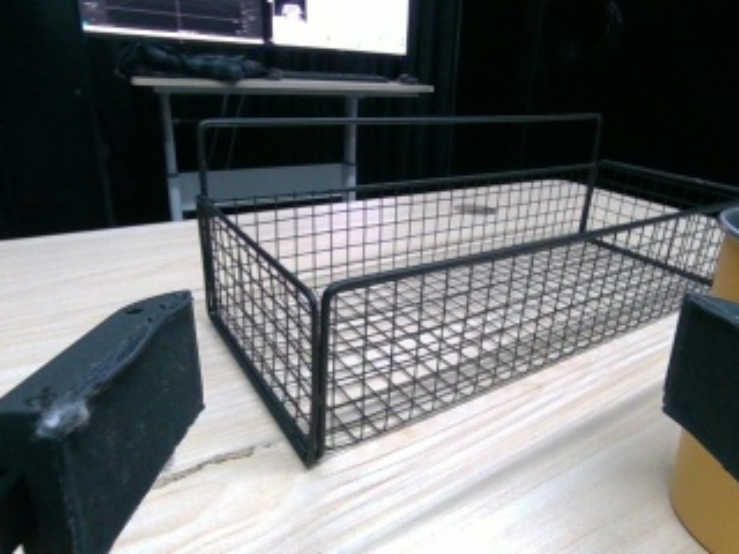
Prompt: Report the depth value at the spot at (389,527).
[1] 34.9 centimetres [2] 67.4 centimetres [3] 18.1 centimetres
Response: 3

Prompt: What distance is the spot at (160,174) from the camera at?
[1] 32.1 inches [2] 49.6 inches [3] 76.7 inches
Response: 3

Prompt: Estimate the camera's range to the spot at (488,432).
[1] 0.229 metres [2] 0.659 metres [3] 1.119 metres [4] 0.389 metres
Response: 1

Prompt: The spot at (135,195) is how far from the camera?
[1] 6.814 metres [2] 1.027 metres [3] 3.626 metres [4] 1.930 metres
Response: 4

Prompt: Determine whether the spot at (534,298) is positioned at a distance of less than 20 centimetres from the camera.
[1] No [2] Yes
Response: 1

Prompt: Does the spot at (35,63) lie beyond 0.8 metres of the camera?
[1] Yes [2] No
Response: 1

